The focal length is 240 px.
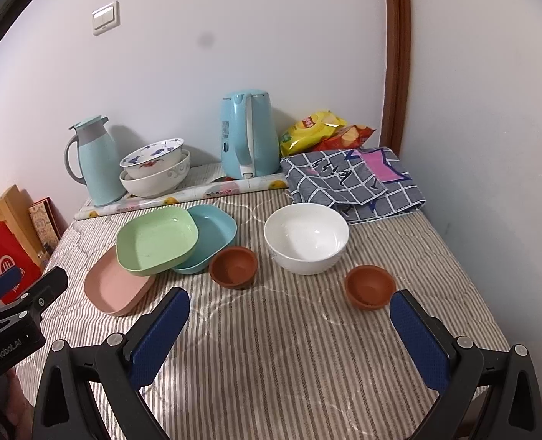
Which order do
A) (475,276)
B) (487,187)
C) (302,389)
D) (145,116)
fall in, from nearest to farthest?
(302,389) < (487,187) < (475,276) < (145,116)

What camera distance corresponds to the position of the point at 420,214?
1.394 ft

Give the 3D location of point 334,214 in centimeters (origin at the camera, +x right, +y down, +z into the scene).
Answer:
(9.8, -0.9, 35.8)

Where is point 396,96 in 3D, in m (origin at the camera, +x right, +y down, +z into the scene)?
(0.363, -0.369, 0.557)

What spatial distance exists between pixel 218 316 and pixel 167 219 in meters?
0.205

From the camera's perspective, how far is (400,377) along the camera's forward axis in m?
0.203

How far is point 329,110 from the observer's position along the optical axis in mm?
618

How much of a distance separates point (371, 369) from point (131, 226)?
435 millimetres

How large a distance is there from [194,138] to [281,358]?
1.950 ft

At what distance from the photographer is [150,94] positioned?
0.524 meters

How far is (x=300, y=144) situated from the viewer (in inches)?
21.89

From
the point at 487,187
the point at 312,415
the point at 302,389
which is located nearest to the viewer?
the point at 312,415

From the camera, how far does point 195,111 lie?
0.577 meters

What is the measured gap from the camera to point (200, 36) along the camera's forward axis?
453mm

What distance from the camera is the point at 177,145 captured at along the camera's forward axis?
23.00 inches

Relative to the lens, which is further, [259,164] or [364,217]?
[259,164]

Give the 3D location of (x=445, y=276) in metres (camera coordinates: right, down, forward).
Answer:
(0.285, 0.094, 0.302)

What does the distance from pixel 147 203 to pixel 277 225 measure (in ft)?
1.101

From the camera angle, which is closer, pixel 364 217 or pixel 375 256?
pixel 375 256

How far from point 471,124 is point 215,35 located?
0.640 m

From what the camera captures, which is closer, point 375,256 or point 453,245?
point 375,256

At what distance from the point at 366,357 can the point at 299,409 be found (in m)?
0.102

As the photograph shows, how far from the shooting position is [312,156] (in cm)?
48.3
